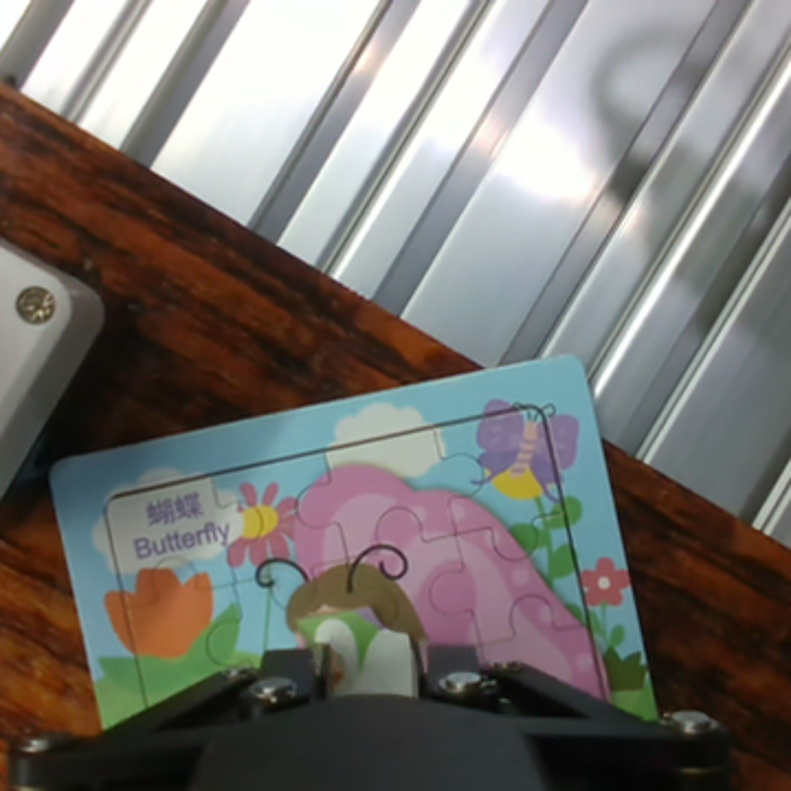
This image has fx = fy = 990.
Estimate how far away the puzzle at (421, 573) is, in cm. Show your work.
True span ≈ 14.7 cm
Edges: (87, 642), (616, 533)
Span in pixels = sqrt((616 - 87)^2 + (642 - 533)^2) = 540 px
Depth = focal length * true span / span in pixels = 990 * 14.7 / 540 = 26.9 cm
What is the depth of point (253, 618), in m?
0.268
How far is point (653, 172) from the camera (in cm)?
28.0
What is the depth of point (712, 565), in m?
0.280
